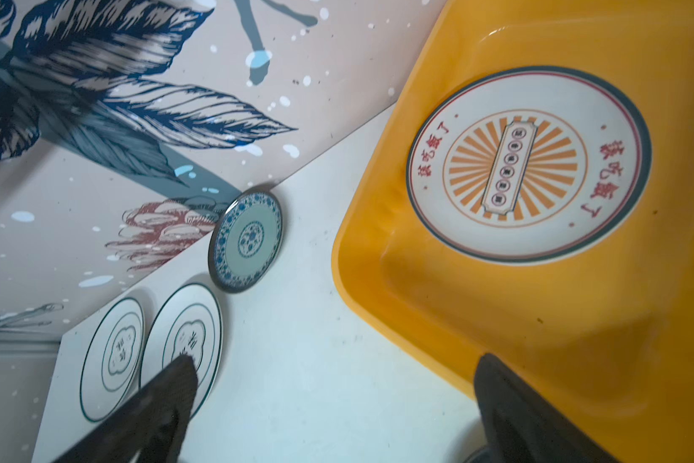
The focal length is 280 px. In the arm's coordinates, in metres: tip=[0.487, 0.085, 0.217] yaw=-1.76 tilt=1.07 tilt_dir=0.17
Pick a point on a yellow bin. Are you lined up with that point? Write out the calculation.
Yellow bin: pixel (614, 324)
Spot straight below the gripper: (435, 368)
Offset right in the picture ≈ 0.112 m
Offset up in the picture ≈ 0.025 m
Picture right, in the arm's axes = (cos(yaw), sin(yaw)) = (cos(-1.76), sin(-1.76)) = (-0.188, -0.982)
Picture up, in the arm's axes = (-sin(yaw), cos(yaw)) = (0.982, -0.188)
Move = offset right * picture right + offset up * picture up = 0.112 * (-0.188, -0.982) + 0.025 * (0.982, -0.188) = (0.003, -0.115) m
New position = tip + move = (0.487, 0.085) + (0.003, -0.115) = (0.490, -0.030) m
Length of the move = sqrt(0.003^2 + (-0.115)^2) = 0.115 m
Lined up (within 0.02 m)? 0.115 >= 0.02, so no
